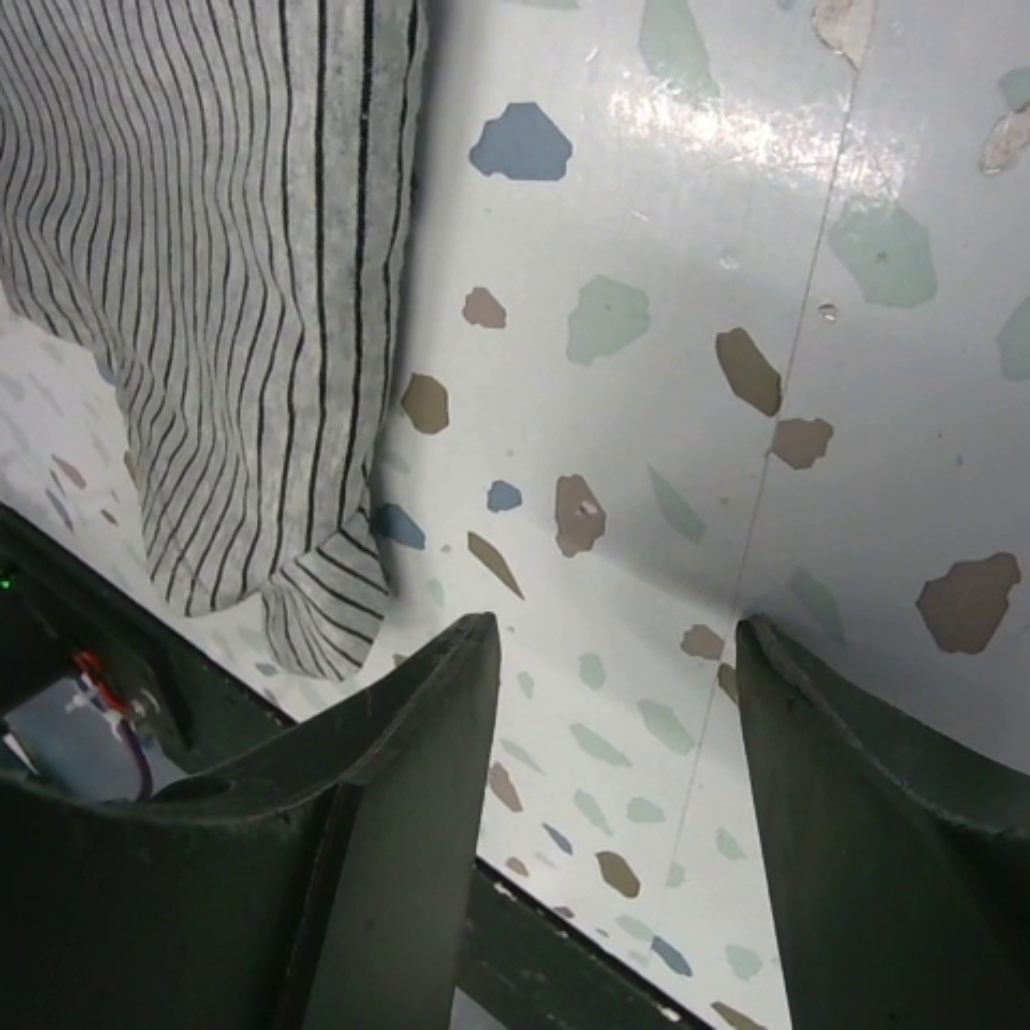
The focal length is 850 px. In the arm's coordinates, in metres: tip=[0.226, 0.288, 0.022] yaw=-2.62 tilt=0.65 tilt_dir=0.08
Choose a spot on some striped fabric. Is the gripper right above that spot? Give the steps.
Striped fabric: pixel (179, 177)
Where the gripper would land: (658, 587)
Gap right in the image ~ -0.115 m
Gap up in the image ~ 0.060 m
Image right, in the arm's axes = (cos(yaw), sin(yaw)) = (cos(-2.62), sin(-2.62)) = (-0.867, -0.498)
Image up, in the arm's axes = (-sin(yaw), cos(yaw)) = (0.498, -0.867)
Move = gap right * image right + gap up * image up = -0.115 * (-0.867, -0.498) + 0.060 * (0.498, -0.867) = (0.130, 0.005) m
Goal = tip + move = (0.226, 0.288) + (0.130, 0.005) = (0.356, 0.293) m
Length of the move = sqrt(0.130**2 + 0.005**2) = 0.130 m
Lined up (within 0.02 m)? 0.130 >= 0.02, so no
